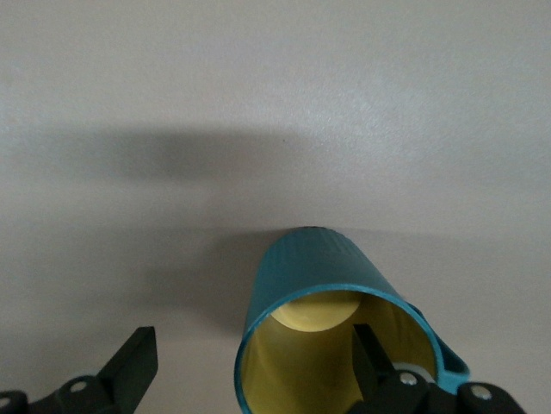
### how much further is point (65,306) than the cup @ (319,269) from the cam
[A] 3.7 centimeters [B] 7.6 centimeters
[B]

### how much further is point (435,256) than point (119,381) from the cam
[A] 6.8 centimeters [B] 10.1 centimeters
[B]

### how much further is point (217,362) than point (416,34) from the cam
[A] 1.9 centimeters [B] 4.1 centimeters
[B]

